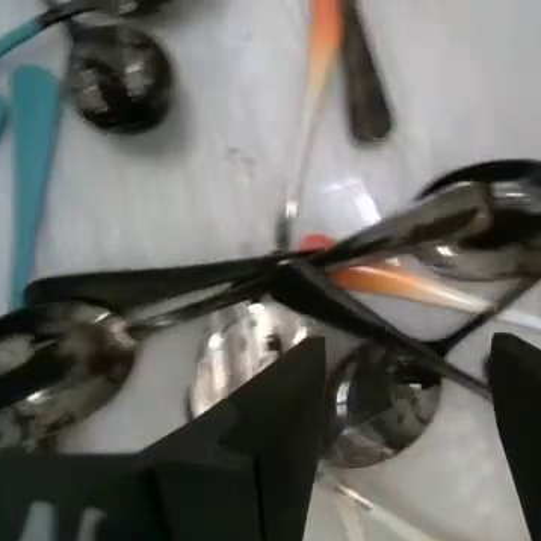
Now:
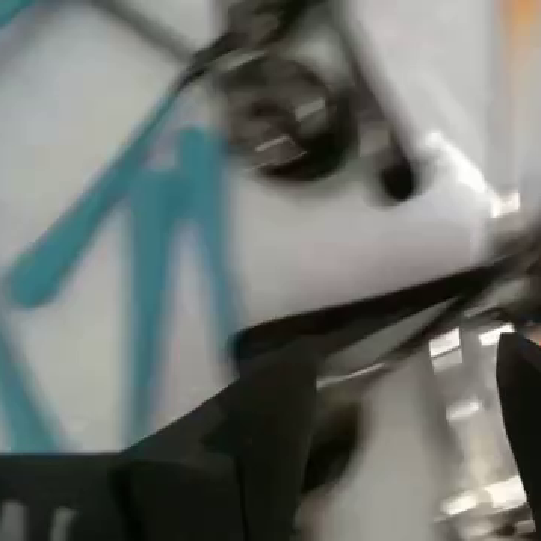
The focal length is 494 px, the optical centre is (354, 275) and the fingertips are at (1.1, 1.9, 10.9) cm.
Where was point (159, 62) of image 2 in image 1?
out of view
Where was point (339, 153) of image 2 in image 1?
[159, 116]
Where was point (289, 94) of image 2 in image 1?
[127, 56]
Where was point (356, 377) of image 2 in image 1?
[141, 326]
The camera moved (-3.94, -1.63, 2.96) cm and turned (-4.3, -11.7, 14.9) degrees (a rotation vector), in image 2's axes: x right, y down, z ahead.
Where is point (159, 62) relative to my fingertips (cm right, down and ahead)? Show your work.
Same point in image 1: out of view, so can't triangulate
Estimated depth ≈ 17.4 cm
Right of the camera = (x - centre x) * depth / focal length = (159 - 354) * 17.4 / 494 = -6.9 cm
Down from the camera = (y - centre y) * depth / focal length = (62 - 275) * 17.4 / 494 = -7.5 cm
From the fingertips = (right, down, depth) - fingertips = (-6.9, -7.5, 17.4) - (1.1, 1.9, 10.9) = (-8.0, -9.4, 6.5) cm
Is that point where the fingertips would close? no
